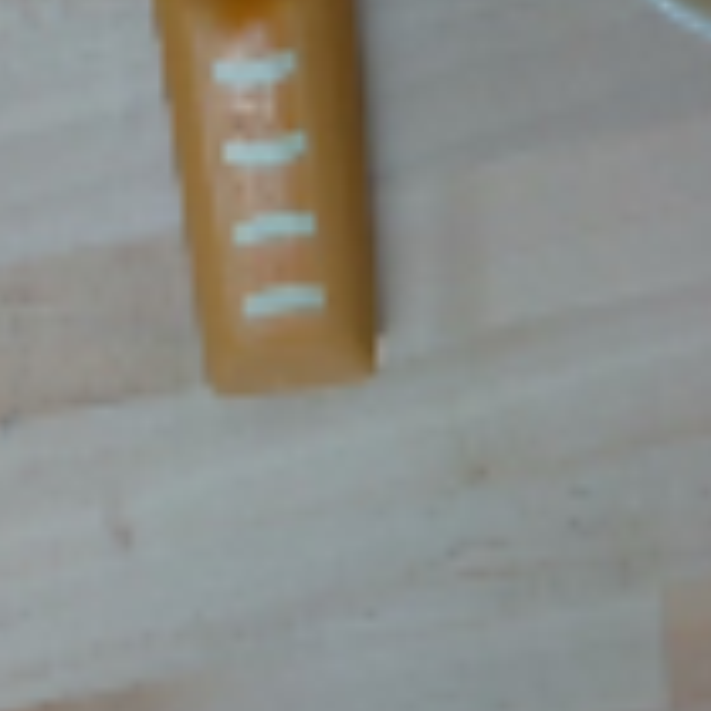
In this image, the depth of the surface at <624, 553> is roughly 37cm.
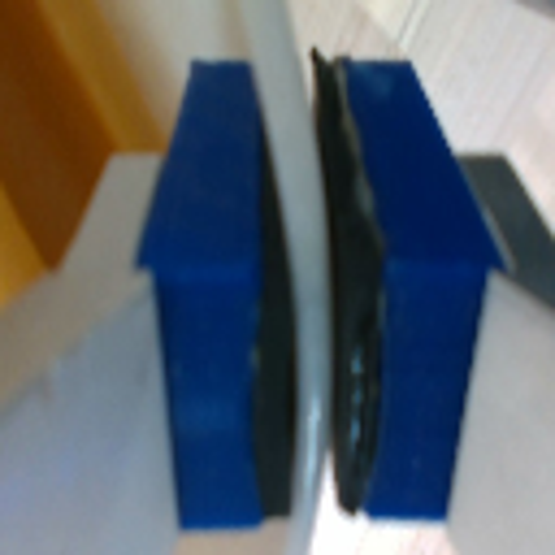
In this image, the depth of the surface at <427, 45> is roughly 28cm.
